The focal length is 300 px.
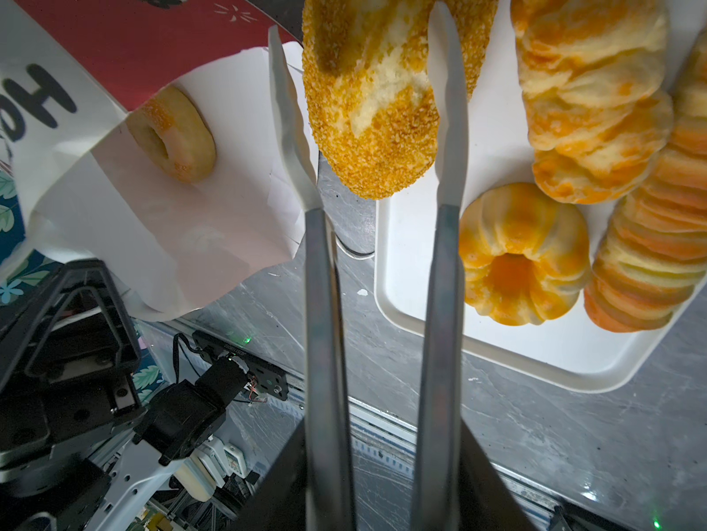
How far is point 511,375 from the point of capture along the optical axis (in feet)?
0.951

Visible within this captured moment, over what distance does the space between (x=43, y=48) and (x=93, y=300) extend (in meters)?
0.128

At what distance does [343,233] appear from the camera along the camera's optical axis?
11.86 inches

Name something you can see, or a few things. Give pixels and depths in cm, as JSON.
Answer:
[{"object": "seeded bagel", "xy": [171, 134], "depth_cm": 29.0}, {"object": "seeded loaf", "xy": [367, 133], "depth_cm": 16.1}]

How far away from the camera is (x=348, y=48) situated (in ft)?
0.446

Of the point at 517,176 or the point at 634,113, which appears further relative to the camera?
the point at 517,176

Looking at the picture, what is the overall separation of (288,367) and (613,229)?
1.478 feet

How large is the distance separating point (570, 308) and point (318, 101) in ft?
0.635

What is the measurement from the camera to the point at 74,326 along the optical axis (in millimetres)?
200

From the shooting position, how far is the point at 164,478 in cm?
44.0

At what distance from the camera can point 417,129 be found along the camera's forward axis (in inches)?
6.09

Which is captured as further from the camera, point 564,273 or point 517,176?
point 517,176

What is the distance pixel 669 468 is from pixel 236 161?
0.501 meters

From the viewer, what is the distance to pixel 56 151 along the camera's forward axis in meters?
0.121

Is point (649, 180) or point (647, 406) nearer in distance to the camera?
point (649, 180)

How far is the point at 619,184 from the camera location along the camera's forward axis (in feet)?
0.448

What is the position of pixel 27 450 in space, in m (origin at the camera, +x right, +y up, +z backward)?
(-0.166, -0.088, -0.173)

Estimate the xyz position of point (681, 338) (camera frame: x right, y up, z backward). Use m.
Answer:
(0.241, -0.050, -0.198)
